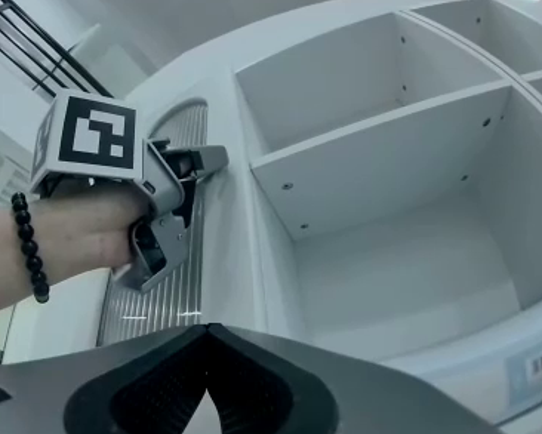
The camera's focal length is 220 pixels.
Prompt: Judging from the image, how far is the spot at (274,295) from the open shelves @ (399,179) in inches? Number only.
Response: 10.6

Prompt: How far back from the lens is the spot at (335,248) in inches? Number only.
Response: 17.7

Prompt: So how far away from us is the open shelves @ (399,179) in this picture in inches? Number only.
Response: 13.8

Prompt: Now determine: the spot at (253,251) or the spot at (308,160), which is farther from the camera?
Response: spot at (308,160)

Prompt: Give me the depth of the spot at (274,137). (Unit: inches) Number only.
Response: 24.6

